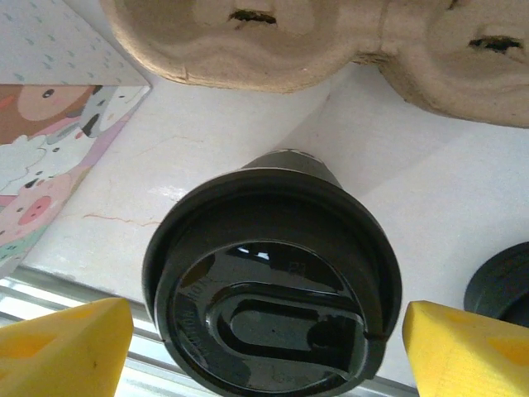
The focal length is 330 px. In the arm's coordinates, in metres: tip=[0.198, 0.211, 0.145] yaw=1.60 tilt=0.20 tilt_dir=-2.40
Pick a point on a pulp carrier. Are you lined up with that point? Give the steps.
Pulp carrier: pixel (330, 40)
Spot straight below the gripper: (268, 308)
Offset right in the image ≈ 0.015 m
Offset up in the image ≈ 0.080 m
Image right, in the arm's axes = (cos(yaw), sin(yaw)) = (cos(1.60), sin(1.60)) = (-0.029, 1.000)
Image up, in the arm's axes = (-sin(yaw), cos(yaw)) = (-1.000, -0.029)
Move = offset right × image right + offset up × image up = 0.015 × (-0.029, 1.000) + 0.080 × (-1.000, -0.029) = (-0.080, 0.013) m
Goal = tip + move = (0.198, 0.211) + (-0.080, 0.013) = (0.118, 0.224) m
Length of the move = √((-0.080)² + 0.013²) = 0.081 m
Lined up (within 0.02 m)? 0.081 ≥ 0.02, so no
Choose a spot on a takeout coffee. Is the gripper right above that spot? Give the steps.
Takeout coffee: pixel (272, 298)
Spot straight below the gripper: (268, 308)
Offset right in the image ≈ 0.000 m
Offset up in the image ≈ 0.004 m
Image right, in the arm's axes = (cos(yaw), sin(yaw)) = (cos(1.60), sin(1.60)) = (-0.029, 1.000)
Image up, in the arm's axes = (-sin(yaw), cos(yaw)) = (-1.000, -0.029)
Move = offset right × image right + offset up × image up = 0.000 × (-0.029, 1.000) + 0.004 × (-1.000, -0.029) = (-0.004, 0.000) m
Goal = tip + move = (0.198, 0.211) + (-0.004, 0.000) = (0.194, 0.211) m
Length of the move = √((-0.004)² + 0.000²) = 0.004 m
Lined up (within 0.02 m)? 0.004 < 0.02, so yes
